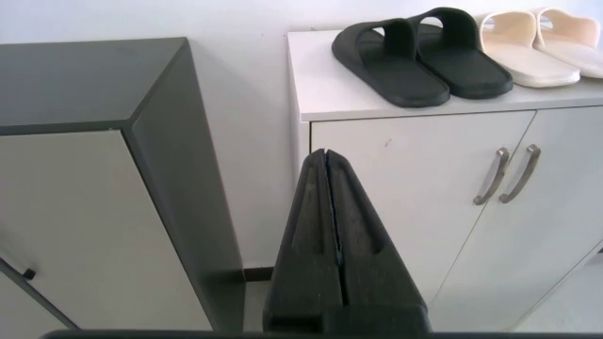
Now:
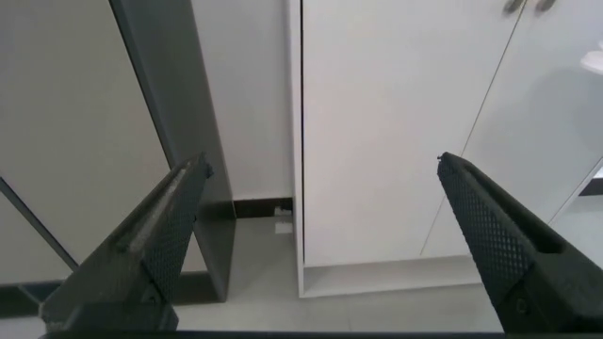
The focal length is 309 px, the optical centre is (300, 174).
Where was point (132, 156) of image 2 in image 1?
[157, 296]
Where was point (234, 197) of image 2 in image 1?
[244, 265]
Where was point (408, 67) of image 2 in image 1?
[397, 235]
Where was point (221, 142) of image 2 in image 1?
[232, 228]
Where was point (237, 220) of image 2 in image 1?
[247, 283]
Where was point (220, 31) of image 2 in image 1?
[228, 149]
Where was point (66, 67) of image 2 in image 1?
[102, 251]
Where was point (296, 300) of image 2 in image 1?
out of view
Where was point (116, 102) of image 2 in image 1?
[144, 267]
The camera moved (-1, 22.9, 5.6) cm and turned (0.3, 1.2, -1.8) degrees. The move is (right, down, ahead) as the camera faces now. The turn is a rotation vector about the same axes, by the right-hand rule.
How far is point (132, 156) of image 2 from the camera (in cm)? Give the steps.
Same point in image 1: (157, 296)
Lens distortion: small
Without the rotation = (157, 296) rotated by (-0.3, -1.2, 1.8) degrees = (145, 294)
Shift in y = 294 − 156 = 138 px
Pixels from centre = 294 − 174 = 120 px
Depth = (focal length × move down − pixels from centre × move ahead) / shift = (309 × 22.9 − 120 × 5.6) / 138 = (7076.1 − 672) / 138 = 6404.1 / 138 = 46.4 cm
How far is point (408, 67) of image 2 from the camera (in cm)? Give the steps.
Same point in image 1: (397, 235)
Lens distortion: small
Without the rotation = (397, 235) rotated by (-0.3, -1.2, 1.8) degrees = (388, 239)
Shift in y = 239 − 67 = 172 px
Pixels from centre = 239 − 174 = 65 px
Depth = (focal length × move down − pixels from centre × move ahead) / shift = (309 × 22.9 − 65 × 5.6) / 172 = (7076.1 − 364) / 172 = 6712.1 / 172 = 39.0 cm
